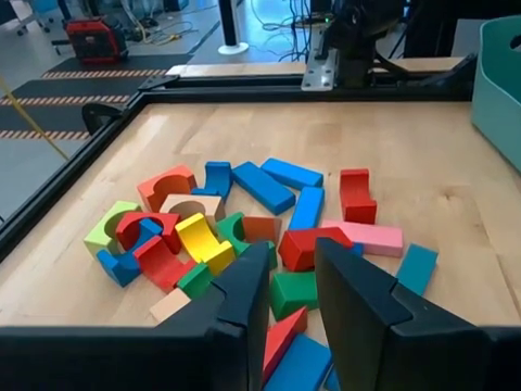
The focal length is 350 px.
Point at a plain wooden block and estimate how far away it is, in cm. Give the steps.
Position in the image: (173, 299)
Edge pixels: (153, 317), (183, 294)
Size in the image = √((183 − 153)² + (317 − 294)²) = 38 px
Physical size ≈ 2.8 cm
Distance from the camera = focal length × physical size / size in the image = 350 × 2.8 / 38 = 25.8 cm
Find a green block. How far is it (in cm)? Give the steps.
Position in the image: (194, 282)
Edge pixels: (185, 292), (208, 269)
Size in the image = √((208 − 185)² + (292 − 269)²) = 33 px
Physical size ≈ 2.7 cm
Distance from the camera = focal length × physical size / size in the image = 350 × 2.7 / 33 = 28.6 cm
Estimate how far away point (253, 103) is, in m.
0.60
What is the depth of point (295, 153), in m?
0.47
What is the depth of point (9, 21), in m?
5.13
